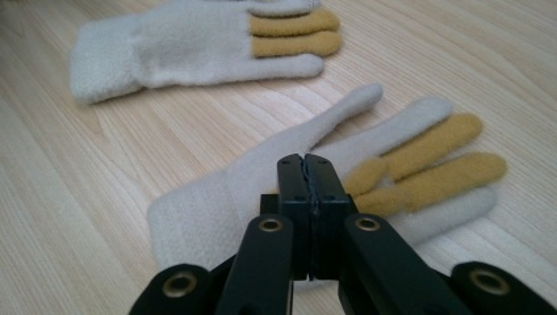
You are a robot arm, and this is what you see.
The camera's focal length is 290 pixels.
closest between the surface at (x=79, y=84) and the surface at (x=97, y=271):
the surface at (x=97, y=271)
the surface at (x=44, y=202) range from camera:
7.5 inches
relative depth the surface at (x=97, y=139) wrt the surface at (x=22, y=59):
-1.5 inches
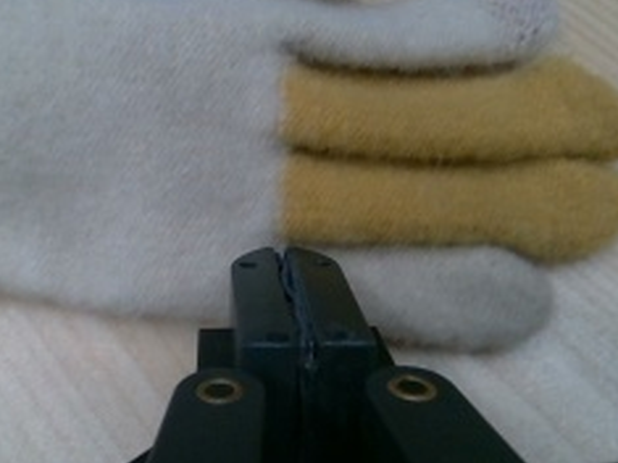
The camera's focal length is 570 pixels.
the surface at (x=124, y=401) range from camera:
4.2 inches
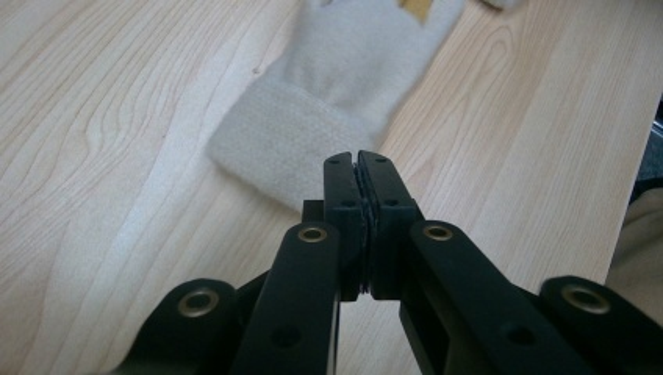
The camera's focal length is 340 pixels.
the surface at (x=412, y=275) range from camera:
3.1 inches
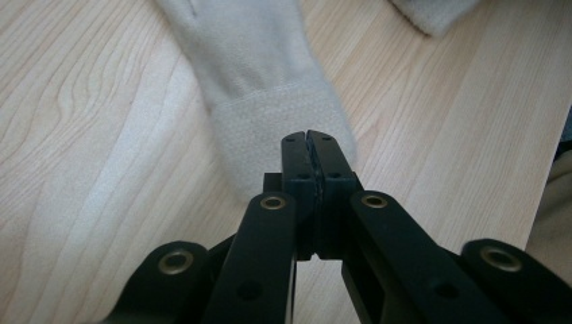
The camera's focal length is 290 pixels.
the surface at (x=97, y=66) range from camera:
6.6 inches
